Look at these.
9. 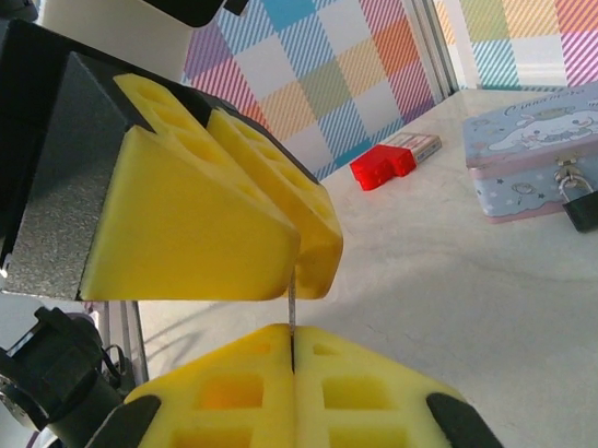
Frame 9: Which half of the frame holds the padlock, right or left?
Right
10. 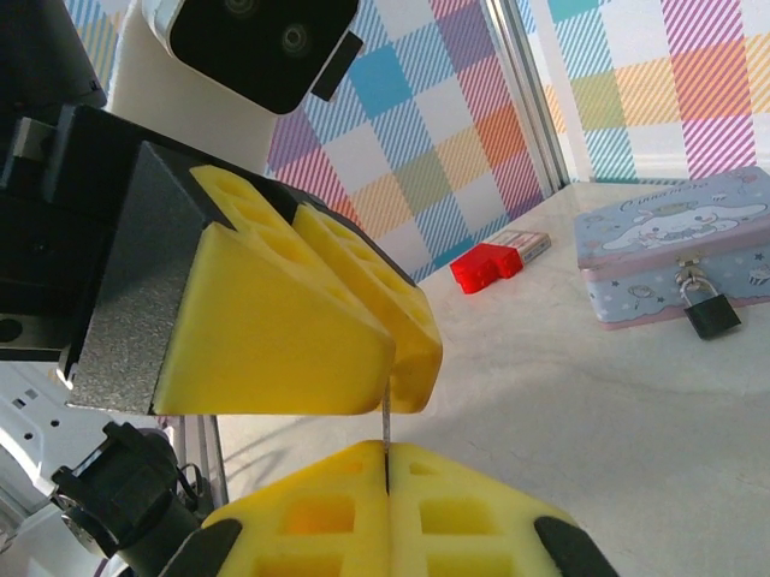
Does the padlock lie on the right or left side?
Right
